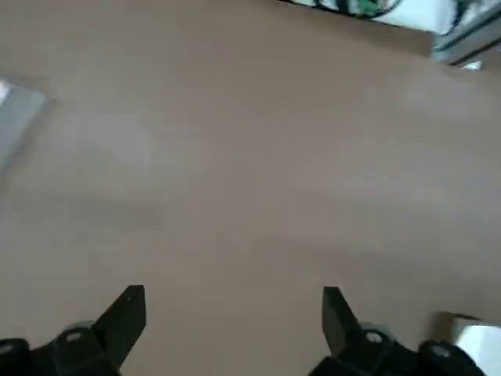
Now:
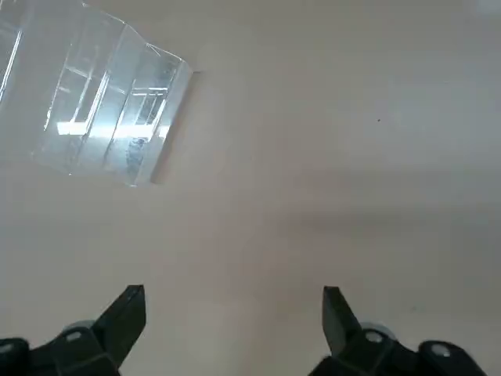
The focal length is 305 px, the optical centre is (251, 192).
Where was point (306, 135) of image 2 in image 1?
[180, 201]
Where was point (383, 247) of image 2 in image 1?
[255, 356]
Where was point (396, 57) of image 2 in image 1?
[303, 128]
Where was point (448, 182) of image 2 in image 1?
[347, 290]
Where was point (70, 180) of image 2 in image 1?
out of view
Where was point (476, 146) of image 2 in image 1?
[385, 253]
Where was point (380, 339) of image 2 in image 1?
on the gripper
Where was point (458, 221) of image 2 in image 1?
hidden
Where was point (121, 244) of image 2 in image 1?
out of view
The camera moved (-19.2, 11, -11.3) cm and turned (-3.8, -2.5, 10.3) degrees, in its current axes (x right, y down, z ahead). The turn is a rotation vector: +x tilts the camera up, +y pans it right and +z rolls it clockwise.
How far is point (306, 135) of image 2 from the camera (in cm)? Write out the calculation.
In image 1: (180, 201)
Lens distortion: small
Without the rotation = (180, 201) rotated by (3.8, 2.5, -10.3) degrees = (195, 192)
Shift in x = 195 − 306 = -111 px
Pixels from centre = 195 − 251 = -56 px
Depth = (focal length × move right − pixels from centre × move ahead) / shift = (305 × (-19.2) − (-56) × (-11.3)) / (-111) = (-5856 − 632.8) / (-111) = -6488.8 / (-111) = 58.5 cm
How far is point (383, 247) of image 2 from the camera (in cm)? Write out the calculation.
In image 1: (255, 356)
Lens distortion: small
Without the rotation = (255, 356) rotated by (3.8, 2.5, -10.3) degrees = (295, 327)
Shift in x = 295 − 383 = -88 px
Pixels from centre = 295 − 251 = 44 px
Depth = (focal length × move right − pixels from centre × move ahead) / shift = (305 × (-19.2) − 44 × (-11.3)) / (-88) = (-5856 − (-497.2)) / (-88) = -5358.8 / (-88) = 60.9 cm
